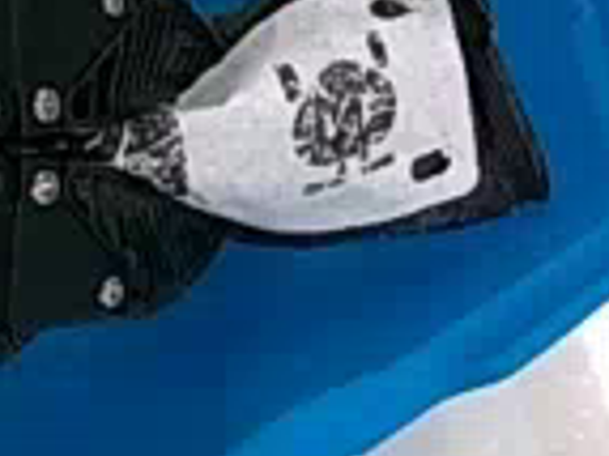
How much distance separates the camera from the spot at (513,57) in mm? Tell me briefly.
Looks like 234 millimeters.

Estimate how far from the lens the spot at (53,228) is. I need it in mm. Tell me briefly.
It's roughly 151 millimeters from the lens.

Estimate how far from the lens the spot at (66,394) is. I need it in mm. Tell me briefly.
Close to 226 millimeters.

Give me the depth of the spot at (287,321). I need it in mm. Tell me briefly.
About 227 millimeters from the camera.

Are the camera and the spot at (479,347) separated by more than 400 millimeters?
no

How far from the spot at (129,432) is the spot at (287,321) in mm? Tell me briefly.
Around 42 millimeters, point to point.

